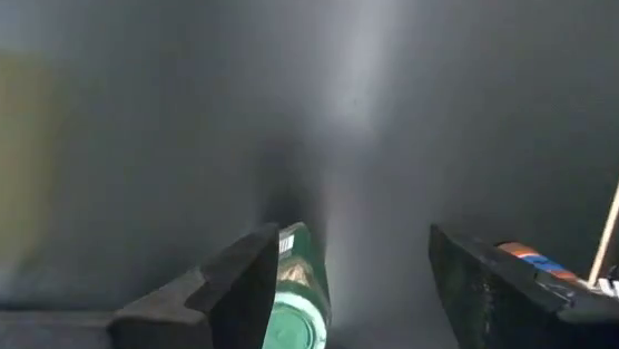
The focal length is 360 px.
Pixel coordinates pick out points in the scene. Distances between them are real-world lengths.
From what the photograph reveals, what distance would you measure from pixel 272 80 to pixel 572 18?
21.0 centimetres

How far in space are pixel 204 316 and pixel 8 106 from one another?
0.895 feet

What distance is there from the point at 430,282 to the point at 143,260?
0.697 ft

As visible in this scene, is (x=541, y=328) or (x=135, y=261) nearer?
(x=541, y=328)

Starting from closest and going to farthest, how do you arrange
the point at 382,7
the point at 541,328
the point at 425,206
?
the point at 541,328
the point at 382,7
the point at 425,206

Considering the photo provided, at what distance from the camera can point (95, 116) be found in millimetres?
248

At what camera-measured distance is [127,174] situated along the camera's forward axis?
0.834 feet

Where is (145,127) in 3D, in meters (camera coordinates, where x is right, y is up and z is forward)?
(-0.112, 0.032, 0.249)

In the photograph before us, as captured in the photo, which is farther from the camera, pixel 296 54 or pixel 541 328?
pixel 296 54

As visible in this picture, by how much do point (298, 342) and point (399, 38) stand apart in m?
0.195

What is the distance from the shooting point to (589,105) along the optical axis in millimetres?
248

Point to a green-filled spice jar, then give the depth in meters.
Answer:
[295,300], 0.153 meters

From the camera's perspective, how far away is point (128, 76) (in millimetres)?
244

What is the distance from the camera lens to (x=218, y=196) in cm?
25.7

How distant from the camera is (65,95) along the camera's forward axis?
24.5cm

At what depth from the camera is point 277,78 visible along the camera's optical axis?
24.4 cm

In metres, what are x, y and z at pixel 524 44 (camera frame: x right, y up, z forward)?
(0.148, 0.090, 0.241)

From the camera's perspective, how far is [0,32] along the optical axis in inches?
9.41
